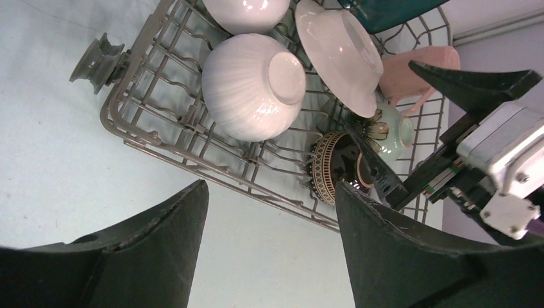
Input: Tell me how far into the scene the pale green bowl at pixel x=394, y=128 sits, measured from the camera. Use centimetres. Reply in plain English.
Output: The camera is 42.4 centimetres from the pale green bowl at pixel x=394, y=128.
Input: Now determine: the point at x=5, y=130 or the point at x=497, y=21, which is farther from the camera? Reply in plain English.
Output: The point at x=497, y=21 is the more distant one.
Input: What is the distance between the camera and the point at x=215, y=248 in centimetres? Reply in plain English.
Output: Roughly 30.5 centimetres from the viewpoint.
